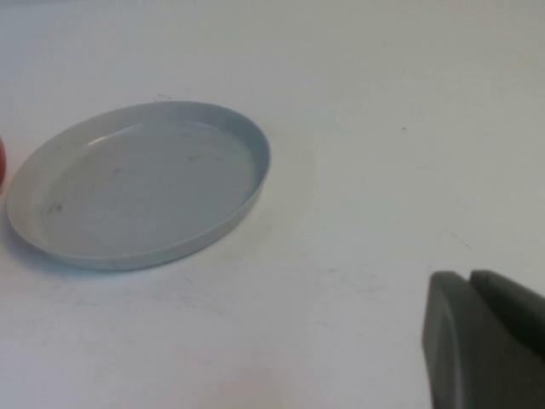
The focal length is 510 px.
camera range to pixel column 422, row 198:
0.331m.
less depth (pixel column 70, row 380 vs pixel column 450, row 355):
Pixel column 450, row 355.
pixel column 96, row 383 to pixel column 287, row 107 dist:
0.265m.
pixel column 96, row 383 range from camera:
0.248m.
